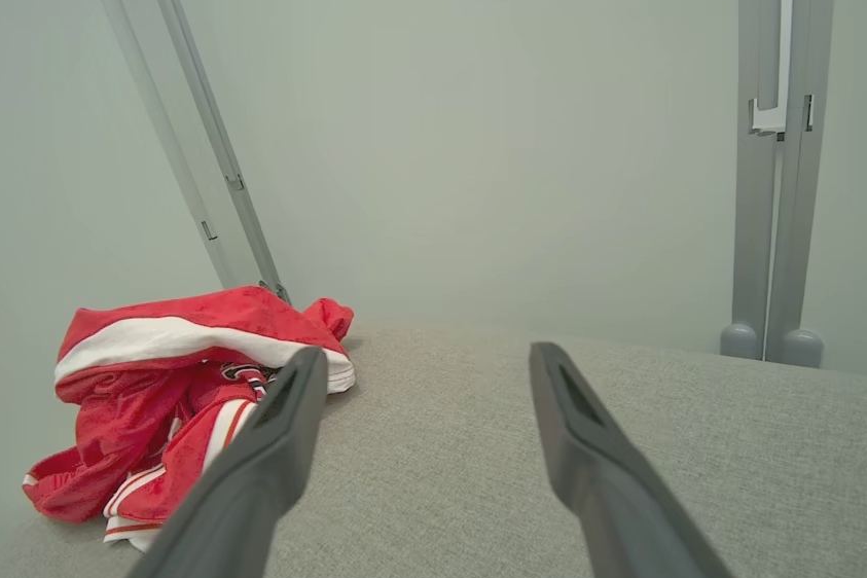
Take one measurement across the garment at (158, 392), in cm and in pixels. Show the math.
True span ≈ 23.8 cm
Edges: (28, 496), (277, 298)
Apparent span = √((277 - 28)² + (496 - 298)²) = 318 px
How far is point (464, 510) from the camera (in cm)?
28.9
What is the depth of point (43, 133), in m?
0.725
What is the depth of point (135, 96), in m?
0.803
